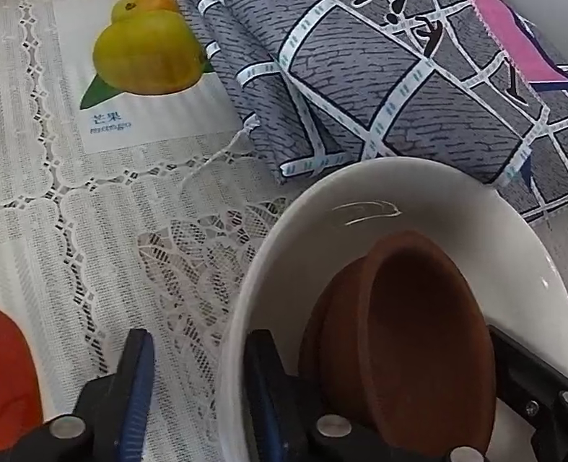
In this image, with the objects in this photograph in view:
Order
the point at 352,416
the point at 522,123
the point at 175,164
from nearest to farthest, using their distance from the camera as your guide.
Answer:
the point at 352,416, the point at 175,164, the point at 522,123

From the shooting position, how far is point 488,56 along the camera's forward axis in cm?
23.1

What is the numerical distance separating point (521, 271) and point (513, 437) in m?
0.06

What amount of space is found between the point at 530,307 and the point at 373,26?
0.364ft

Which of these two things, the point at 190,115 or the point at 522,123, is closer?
the point at 190,115

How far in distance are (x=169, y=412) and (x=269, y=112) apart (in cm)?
11.1

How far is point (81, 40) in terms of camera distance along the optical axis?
0.574ft

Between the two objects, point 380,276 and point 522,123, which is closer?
point 380,276

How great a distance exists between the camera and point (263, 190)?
174 millimetres

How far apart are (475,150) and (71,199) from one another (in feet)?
0.45

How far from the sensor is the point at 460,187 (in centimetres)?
13.1

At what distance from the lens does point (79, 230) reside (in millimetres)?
142

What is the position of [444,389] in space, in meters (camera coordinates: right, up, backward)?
(0.052, -0.049, -0.127)

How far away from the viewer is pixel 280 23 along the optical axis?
15.1 centimetres

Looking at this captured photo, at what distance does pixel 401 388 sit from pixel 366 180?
62 mm

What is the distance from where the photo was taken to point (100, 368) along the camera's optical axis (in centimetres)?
12.6

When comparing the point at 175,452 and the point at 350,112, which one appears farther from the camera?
the point at 350,112

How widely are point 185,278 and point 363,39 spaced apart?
10.3 centimetres

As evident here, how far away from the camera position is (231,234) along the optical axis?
0.16 m

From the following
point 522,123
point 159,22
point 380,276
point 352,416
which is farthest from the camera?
point 522,123

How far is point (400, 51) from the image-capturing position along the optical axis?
13.9 cm

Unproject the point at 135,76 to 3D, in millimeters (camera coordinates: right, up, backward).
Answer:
(-63, 69, -179)

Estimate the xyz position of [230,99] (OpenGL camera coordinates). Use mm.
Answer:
(-23, 59, -191)
